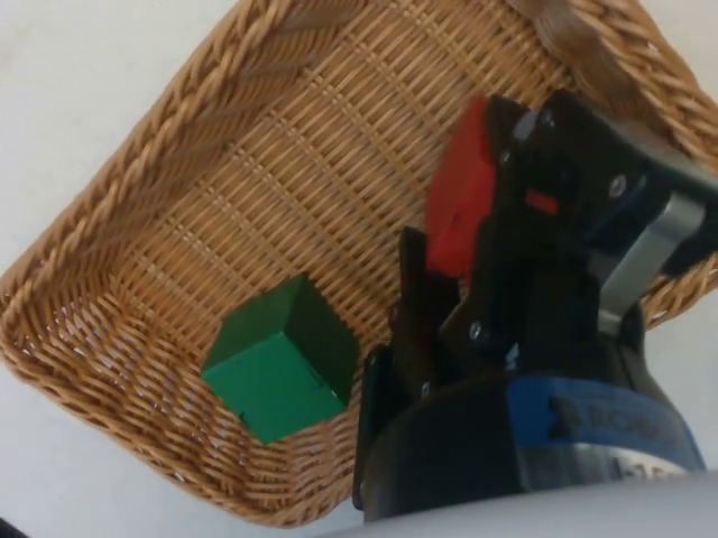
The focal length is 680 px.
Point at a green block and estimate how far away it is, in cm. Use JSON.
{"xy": [281, 359], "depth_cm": 29.9}
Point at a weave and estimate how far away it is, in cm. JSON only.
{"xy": [146, 146], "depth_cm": 26.3}
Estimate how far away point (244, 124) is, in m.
0.296
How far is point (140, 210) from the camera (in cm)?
30.7
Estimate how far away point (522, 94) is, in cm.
27.8
